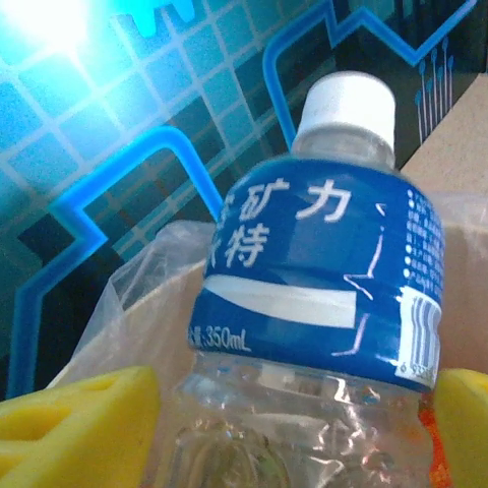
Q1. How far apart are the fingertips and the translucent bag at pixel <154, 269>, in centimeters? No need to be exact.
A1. approximately 11 cm

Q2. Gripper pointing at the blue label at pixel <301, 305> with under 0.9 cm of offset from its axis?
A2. no

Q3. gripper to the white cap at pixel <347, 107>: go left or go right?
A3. right

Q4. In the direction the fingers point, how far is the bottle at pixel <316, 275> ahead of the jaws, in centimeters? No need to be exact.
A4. approximately 1 cm

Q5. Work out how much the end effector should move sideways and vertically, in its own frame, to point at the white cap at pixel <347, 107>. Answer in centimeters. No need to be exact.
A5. 1 cm to the right / 6 cm up

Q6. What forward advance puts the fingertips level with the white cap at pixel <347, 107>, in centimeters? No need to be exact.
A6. approximately 6 cm

